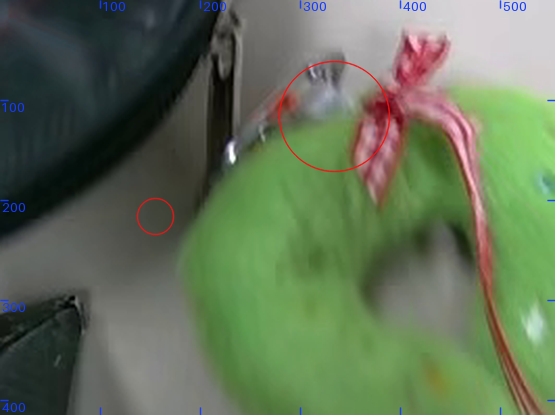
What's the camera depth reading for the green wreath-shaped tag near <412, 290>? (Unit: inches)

Roughly 4.1 inches

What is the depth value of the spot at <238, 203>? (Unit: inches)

Roughly 4.0 inches

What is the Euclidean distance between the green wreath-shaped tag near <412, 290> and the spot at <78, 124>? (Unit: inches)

Roughly 1.8 inches

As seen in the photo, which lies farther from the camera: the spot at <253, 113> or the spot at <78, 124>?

The spot at <253, 113>

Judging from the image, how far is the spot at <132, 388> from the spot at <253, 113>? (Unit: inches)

Roughly 1.7 inches

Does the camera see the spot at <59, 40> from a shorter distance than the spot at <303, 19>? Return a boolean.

True

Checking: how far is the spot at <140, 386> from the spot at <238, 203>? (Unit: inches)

Roughly 1.0 inches

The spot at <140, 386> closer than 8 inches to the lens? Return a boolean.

True

